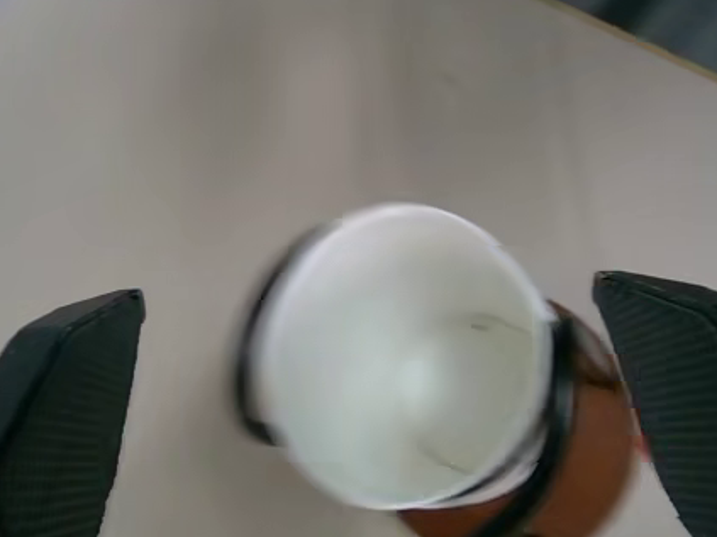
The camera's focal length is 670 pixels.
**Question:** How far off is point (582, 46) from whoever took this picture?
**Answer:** 30.4cm

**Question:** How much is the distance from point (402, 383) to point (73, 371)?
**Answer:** 16.6cm

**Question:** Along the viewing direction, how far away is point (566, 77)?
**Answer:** 30.4cm

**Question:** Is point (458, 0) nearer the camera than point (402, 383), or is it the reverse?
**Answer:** point (402, 383)

